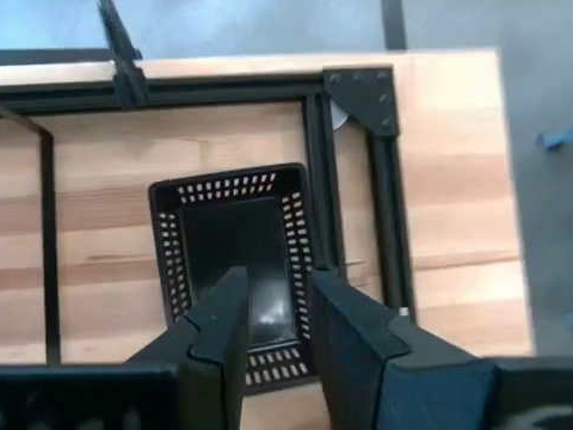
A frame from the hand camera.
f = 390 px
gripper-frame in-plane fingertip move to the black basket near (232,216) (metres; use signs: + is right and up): (-0.020, -0.060)
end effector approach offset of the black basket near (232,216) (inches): 8.3
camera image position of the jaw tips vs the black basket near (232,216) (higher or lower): lower
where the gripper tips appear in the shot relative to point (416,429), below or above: above
